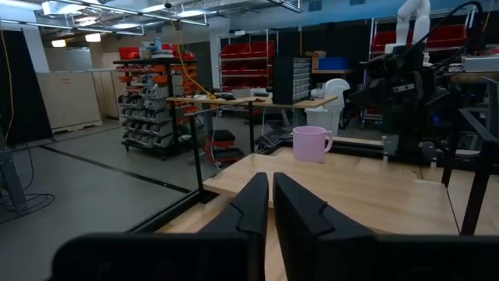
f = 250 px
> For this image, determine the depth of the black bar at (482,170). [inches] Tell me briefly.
It's about 10.5 inches away.
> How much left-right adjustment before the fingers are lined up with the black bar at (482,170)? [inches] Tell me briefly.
Best guess: 9.3 inches right.
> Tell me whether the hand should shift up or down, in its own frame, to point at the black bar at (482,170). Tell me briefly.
The gripper should go down.
